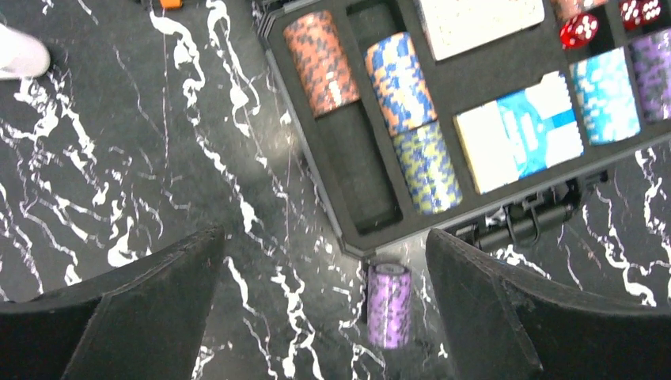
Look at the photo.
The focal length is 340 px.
What's the camera's distance to the spot at (x=97, y=283)? Report lengths in centimeters.
The spot at (x=97, y=283) sits about 8.4 cm away.
What's the camera's distance to the spot at (x=96, y=100)? Report lengths in centimeters.
The spot at (x=96, y=100) sits about 30.5 cm away.
What's the camera's distance to the spot at (x=202, y=85)? Report lengths in centimeters.
The spot at (x=202, y=85) sits about 30.9 cm away.
